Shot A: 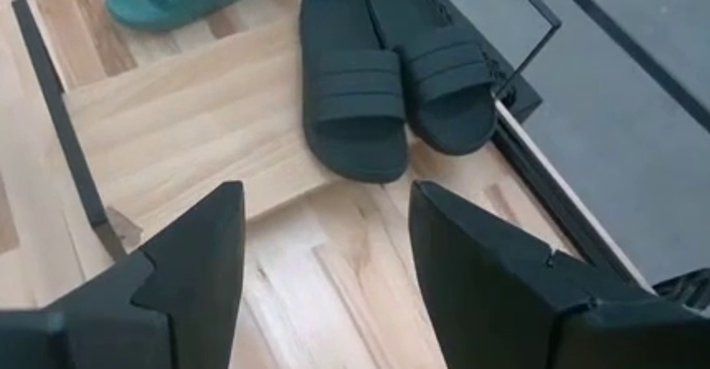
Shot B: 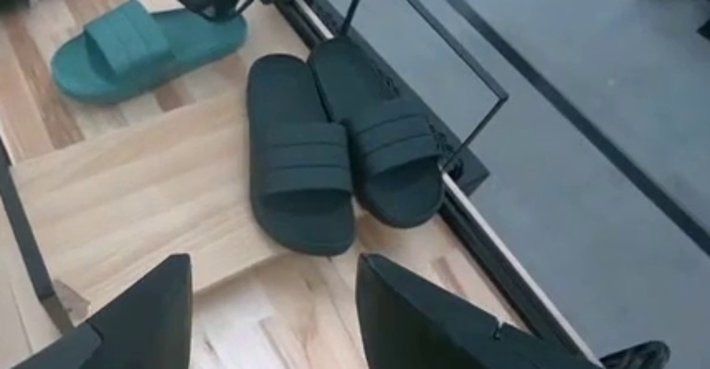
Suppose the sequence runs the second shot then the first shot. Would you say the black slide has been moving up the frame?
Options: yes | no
yes
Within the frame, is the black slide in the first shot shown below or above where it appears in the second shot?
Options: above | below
above
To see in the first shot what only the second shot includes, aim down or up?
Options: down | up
up
